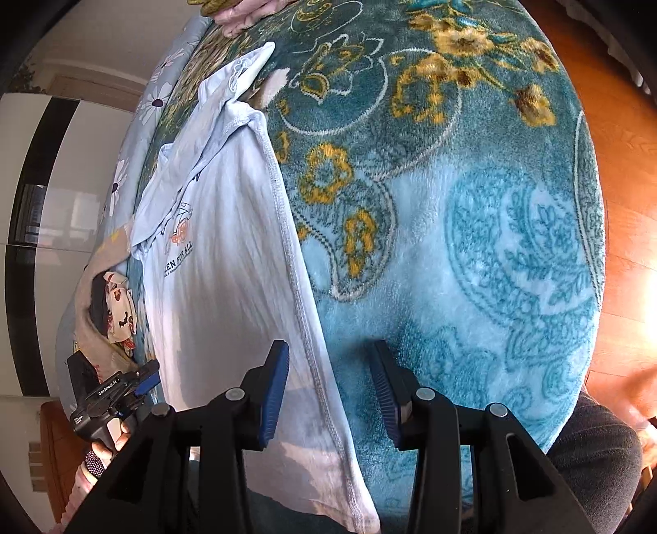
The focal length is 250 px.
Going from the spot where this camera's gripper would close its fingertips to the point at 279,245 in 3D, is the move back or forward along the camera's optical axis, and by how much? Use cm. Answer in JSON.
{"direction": "forward", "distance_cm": 2.3}

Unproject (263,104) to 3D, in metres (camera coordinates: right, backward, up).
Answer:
(-0.057, -0.177, 0.158)

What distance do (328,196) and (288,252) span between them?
40mm

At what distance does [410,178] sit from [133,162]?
2.301ft

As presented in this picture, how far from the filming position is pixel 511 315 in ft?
0.278

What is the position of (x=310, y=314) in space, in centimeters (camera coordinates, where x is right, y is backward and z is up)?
(-1.0, -13.9, -1.7)

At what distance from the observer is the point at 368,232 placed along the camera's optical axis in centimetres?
12.4

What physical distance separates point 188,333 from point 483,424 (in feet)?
0.827

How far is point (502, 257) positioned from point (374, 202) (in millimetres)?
68

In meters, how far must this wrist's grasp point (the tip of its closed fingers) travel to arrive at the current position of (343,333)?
0.012

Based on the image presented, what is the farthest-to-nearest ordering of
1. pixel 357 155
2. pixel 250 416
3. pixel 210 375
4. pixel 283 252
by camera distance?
pixel 210 375
pixel 283 252
pixel 357 155
pixel 250 416

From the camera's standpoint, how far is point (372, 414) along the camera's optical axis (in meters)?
0.116

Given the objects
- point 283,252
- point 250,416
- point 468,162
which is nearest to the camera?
point 250,416

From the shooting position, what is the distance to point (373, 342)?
0.372 ft

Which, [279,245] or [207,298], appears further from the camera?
[207,298]

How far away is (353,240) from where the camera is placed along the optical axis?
0.424 ft

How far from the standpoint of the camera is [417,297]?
108mm

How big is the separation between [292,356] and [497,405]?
4.48 inches

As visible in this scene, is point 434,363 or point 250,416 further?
point 434,363

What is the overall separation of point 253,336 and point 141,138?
2.223 feet

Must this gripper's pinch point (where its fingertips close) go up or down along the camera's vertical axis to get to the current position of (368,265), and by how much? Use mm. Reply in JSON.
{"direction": "up", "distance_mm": 45}

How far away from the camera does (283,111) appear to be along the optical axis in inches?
6.36

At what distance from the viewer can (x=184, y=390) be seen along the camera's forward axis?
0.233m

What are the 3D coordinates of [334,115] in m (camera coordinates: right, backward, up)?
(0.004, -0.136, 0.108)

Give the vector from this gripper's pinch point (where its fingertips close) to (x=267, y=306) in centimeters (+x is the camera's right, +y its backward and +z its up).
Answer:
(-4.0, -2.9, 2.2)

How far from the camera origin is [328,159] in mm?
139

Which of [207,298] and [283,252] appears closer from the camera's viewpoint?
[283,252]
